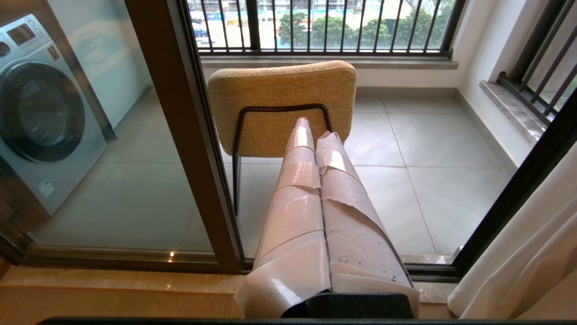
Query: Length of the straight line joining the spot at pixel (258, 56) and the spot at pixel (512, 229) in meters?
Result: 2.1 m.
Query: Give me the depth of the spot at pixel (459, 101). (Unit: meters)
Result: 2.2 m.
Query: Could you work out the distance between the spot at pixel (257, 79) and the spot at pixel (466, 91) in meters?
Result: 1.8 m.
Query: How much more remote from the camera is the spot at pixel (258, 56) than the spot at pixel (257, 79) in meters?
Result: 1.3 m.
Query: Please identify which of the spot at pixel (161, 187) and the spot at pixel (419, 122) is nearest the camera.
Result: The spot at pixel (161, 187).
Query: Is the spot at pixel (512, 229) more distant from the camera than 0.5 m?
Result: Yes.
